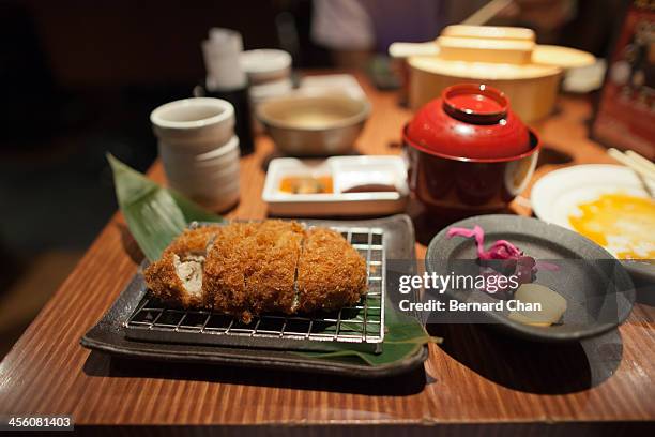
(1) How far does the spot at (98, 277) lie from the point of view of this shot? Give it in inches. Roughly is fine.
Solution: approximately 19 inches
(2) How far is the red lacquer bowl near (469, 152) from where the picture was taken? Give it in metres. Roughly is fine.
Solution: approximately 0.45 metres
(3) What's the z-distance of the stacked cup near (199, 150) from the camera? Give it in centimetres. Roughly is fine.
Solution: approximately 52 centimetres
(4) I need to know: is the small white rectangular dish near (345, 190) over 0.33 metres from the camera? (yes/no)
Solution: yes
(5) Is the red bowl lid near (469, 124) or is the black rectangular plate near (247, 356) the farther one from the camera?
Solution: the red bowl lid
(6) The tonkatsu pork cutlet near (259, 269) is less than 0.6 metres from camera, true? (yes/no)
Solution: yes
